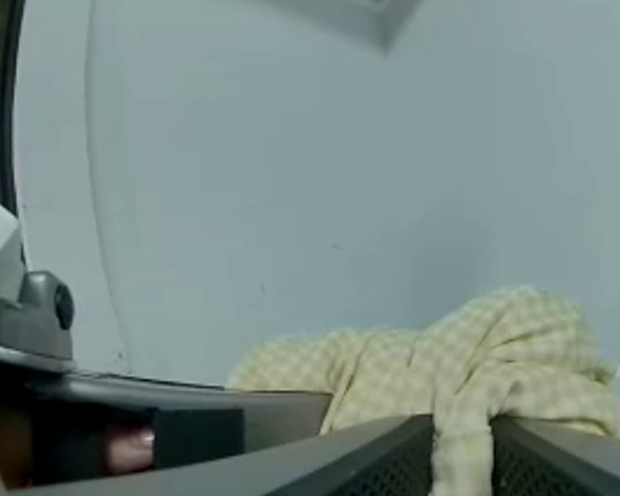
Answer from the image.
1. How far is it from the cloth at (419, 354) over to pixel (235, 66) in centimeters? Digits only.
85
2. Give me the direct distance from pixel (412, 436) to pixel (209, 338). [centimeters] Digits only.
67
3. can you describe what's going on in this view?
a pale, plain surface fills most of the view, with a bunched-up yellowish checked cloth near the bottom right. grey and black parts of the gripper run along the bottom, and a bit of what looks like a finger shows at the lower left.
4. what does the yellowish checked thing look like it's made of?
soft woven fabric
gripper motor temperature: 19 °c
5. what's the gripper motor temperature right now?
the gripper motor is at 19 °c.
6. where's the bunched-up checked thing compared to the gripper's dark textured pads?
it's right by the pads, with a strip of it hanging down between them.
